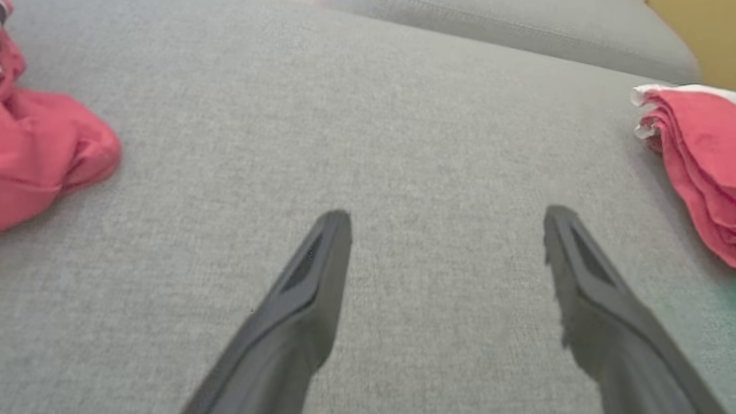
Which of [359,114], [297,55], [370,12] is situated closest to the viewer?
[359,114]

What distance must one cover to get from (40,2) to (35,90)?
0.109 metres

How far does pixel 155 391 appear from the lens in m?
0.170

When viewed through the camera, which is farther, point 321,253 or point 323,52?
point 323,52

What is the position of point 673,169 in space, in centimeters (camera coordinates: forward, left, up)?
(27.4, -18.6, 2.2)

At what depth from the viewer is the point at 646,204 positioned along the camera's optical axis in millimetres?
276

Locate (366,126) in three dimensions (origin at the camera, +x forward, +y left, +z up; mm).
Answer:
(281, 0, 46)

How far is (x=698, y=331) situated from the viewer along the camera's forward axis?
21.8 centimetres

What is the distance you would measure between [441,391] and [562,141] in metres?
0.197

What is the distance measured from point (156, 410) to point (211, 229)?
73 millimetres

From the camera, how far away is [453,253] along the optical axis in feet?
0.741

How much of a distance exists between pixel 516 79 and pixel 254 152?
22.5cm

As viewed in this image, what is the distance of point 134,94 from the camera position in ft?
0.875

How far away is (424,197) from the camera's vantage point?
247 millimetres

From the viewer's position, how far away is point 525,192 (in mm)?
264

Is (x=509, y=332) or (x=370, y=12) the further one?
(x=370, y=12)

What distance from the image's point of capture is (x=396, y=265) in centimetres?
21.6

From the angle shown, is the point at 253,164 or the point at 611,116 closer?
the point at 253,164

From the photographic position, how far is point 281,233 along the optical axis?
0.218 metres

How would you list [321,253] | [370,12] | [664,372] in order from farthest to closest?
[370,12] → [321,253] → [664,372]

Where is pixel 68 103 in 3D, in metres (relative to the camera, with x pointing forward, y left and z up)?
(0.247, 0.139, 0.049)

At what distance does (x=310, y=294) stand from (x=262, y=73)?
24.6 centimetres

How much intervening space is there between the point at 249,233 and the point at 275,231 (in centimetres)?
1.0
